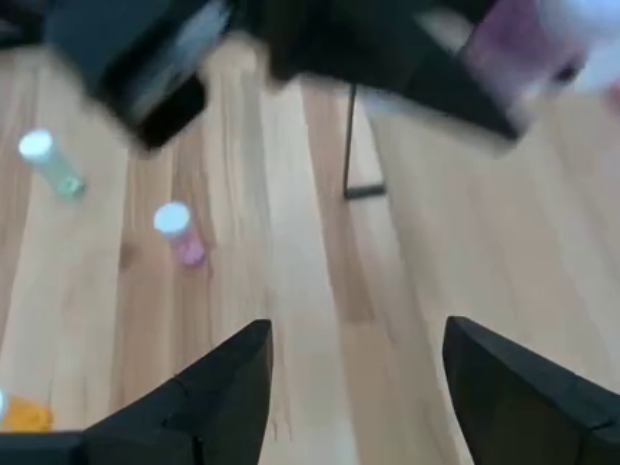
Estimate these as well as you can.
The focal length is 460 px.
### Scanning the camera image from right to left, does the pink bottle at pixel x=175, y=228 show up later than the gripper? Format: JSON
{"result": "yes"}

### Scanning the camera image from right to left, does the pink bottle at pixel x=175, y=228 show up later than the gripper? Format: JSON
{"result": "yes"}

